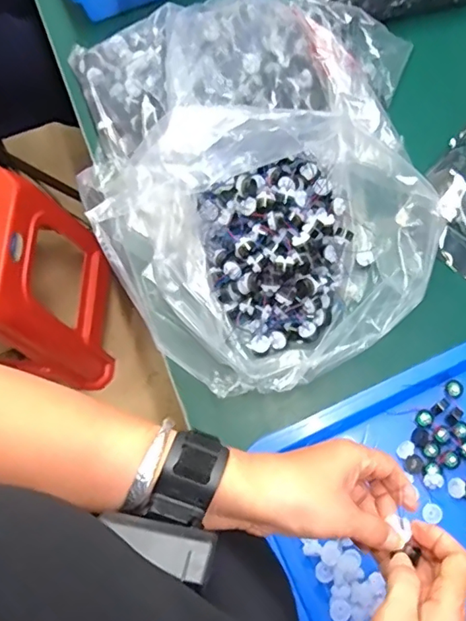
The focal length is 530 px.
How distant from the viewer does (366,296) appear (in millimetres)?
611

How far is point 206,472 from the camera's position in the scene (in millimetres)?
314

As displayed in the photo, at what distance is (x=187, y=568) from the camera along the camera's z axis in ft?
0.939

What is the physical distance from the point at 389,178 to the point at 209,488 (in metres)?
0.440

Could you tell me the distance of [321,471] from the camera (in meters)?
0.337

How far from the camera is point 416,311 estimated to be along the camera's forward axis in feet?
2.073

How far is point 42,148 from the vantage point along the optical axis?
1597 mm

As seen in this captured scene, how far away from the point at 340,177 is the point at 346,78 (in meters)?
0.117

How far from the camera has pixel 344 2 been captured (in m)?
0.716

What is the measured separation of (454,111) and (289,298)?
526mm

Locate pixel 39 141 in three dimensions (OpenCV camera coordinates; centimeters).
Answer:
(-53.3, -46.9, 158.4)

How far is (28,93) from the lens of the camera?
3.954ft

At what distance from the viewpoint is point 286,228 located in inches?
23.45

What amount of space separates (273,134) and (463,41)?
479mm

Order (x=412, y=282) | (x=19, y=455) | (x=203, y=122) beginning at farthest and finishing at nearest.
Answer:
1. (x=412, y=282)
2. (x=203, y=122)
3. (x=19, y=455)

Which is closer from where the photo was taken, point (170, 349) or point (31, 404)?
point (31, 404)

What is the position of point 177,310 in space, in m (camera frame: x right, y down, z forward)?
(-0.057, 0.002, 0.585)

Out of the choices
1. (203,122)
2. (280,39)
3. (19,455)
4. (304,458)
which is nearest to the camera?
(19,455)

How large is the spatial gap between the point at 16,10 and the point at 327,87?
776 mm

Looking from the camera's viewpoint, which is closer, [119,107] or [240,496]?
[240,496]

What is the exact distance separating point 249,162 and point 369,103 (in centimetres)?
19.4

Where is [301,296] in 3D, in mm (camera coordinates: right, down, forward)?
(81, -15, 597)

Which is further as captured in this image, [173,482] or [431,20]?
[431,20]
